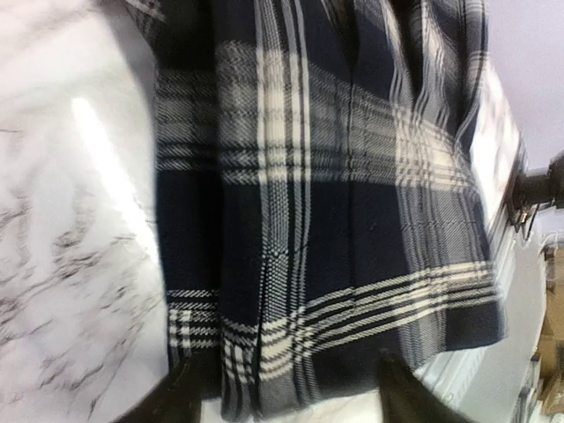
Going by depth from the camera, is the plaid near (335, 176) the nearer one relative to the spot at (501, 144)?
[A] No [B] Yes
[B]
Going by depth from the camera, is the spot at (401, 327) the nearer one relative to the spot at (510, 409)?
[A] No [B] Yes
[B]
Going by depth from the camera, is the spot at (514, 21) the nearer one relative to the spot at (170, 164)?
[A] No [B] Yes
[A]
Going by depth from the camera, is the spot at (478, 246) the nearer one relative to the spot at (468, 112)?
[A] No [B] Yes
[B]
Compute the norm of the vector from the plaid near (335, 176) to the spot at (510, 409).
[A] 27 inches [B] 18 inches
[A]
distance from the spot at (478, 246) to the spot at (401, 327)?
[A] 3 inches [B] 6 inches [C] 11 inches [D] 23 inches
[A]
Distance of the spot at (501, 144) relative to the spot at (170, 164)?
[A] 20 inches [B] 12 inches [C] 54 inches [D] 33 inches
[A]
